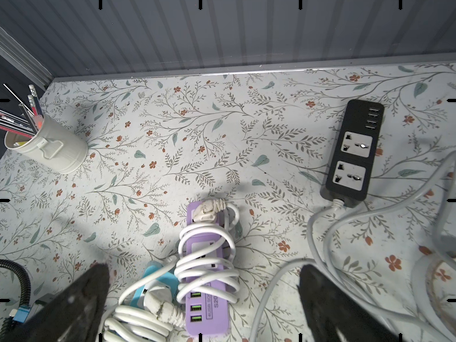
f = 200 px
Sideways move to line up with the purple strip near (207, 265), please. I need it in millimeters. 1 mm to the right.
